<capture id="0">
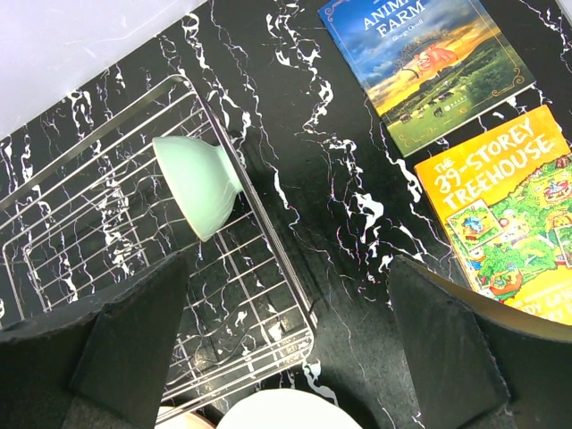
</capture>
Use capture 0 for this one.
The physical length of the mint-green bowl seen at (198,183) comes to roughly 9.8 cm.
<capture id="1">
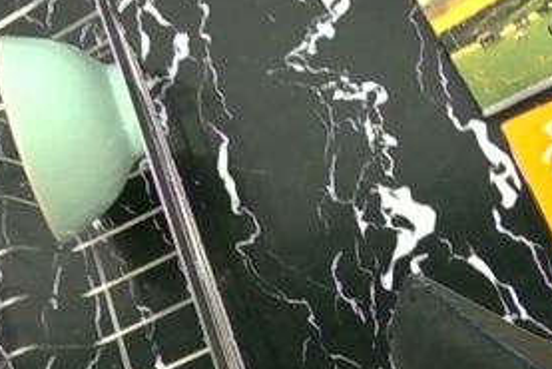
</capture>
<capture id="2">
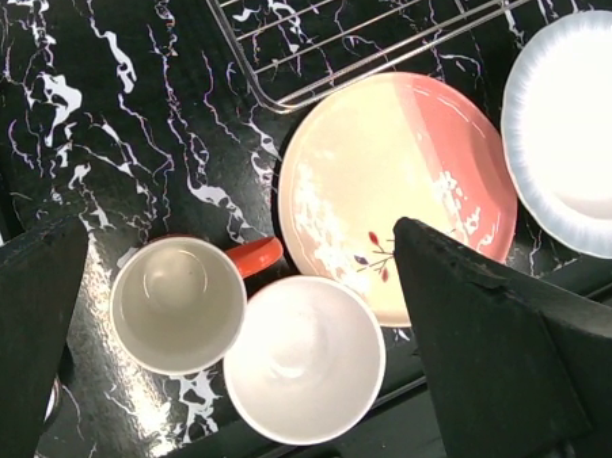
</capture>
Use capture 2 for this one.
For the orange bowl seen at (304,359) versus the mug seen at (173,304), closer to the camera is the mug.
